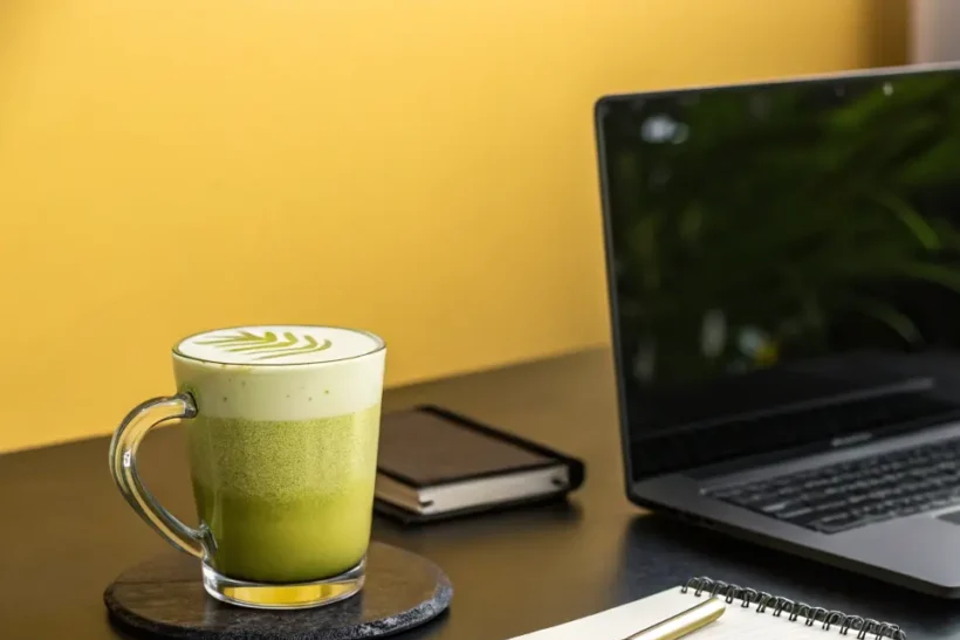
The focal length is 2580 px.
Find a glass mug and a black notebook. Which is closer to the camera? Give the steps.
Glass mug: at (269, 459), depth ≈ 100.0 cm
Black notebook: at (461, 467), depth ≈ 117.9 cm
Depths: 100.0 < 117.9
Closer: glass mug
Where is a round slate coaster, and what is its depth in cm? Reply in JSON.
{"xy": [232, 626], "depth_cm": 99.6}
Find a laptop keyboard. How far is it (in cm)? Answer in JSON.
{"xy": [939, 475], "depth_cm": 119.2}
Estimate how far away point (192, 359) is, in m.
1.000
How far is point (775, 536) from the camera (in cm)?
109.9
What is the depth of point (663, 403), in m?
1.176
